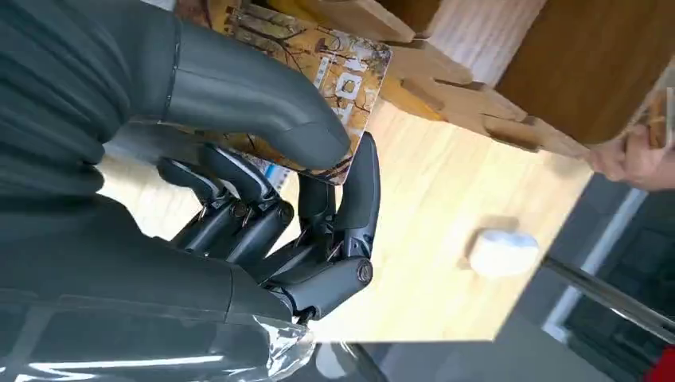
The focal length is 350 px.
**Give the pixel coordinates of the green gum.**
The camera can't see the green gum from here.

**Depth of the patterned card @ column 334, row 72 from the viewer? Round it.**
The patterned card @ column 334, row 72 sits about 13 cm away.

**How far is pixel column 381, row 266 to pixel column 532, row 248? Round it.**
That's roughly 20 cm.

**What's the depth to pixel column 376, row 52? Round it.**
Estimated at 12 cm.

